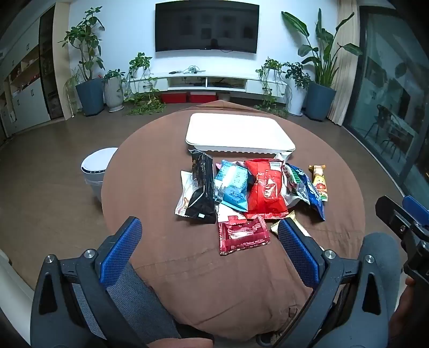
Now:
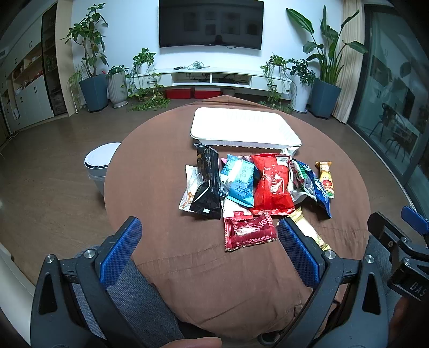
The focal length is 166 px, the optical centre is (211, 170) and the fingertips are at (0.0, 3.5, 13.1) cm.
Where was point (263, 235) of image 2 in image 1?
[256, 239]
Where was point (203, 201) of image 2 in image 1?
[198, 206]
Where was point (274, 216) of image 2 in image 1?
[268, 220]
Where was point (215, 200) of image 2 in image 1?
[210, 205]
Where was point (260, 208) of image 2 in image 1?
[254, 212]
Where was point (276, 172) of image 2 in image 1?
[270, 177]
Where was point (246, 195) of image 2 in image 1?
[240, 200]
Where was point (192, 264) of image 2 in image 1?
[189, 268]
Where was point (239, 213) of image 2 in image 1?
[233, 217]
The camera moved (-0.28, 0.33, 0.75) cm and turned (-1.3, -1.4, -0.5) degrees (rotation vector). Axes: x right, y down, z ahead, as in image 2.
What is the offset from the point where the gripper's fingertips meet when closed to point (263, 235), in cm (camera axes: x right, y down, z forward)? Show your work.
Same point in image 1: (256, 239)
Lens distortion: small
Corrected for the turn = (256, 239) rotated by (1.3, 1.4, 0.5) degrees = (259, 235)
Disparity in x = 259 - 263 = -4 px, too small to triangulate
Depth ~ 23.1 cm
Right of the camera ~ 7.9 cm
Down from the camera ~ 10.0 cm
From the fingertips = (right, down, depth) - fingertips = (7.9, 10.0, 23.1) - (0.0, 3.5, 13.1) = (7.9, 6.5, 10.0) cm
Is that point where the fingertips would close? no
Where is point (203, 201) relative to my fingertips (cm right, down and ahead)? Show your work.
Same point in image 1: (198, 206)
Lens distortion: small
Corrected for the turn = (198, 206) rotated by (1.3, 1.4, 0.5) degrees = (202, 202)
Disparity in x = 202 - 203 = -1 px, too small to triangulate
Depth ~ 25.2 cm
Right of the camera = (x - centre x) * depth / focal length = (203 - 211) * 25.2 / 166 = -1.2 cm
Down from the camera = (y - centre y) * depth / focal length = (201 - 170) * 25.2 / 166 = 4.7 cm
From the fingertips = (right, down, depth) - fingertips = (-1.2, 4.7, 25.2) - (0.0, 3.5, 13.1) = (-1.2, 1.2, 12.1) cm
Is that point where the fingertips would close? no
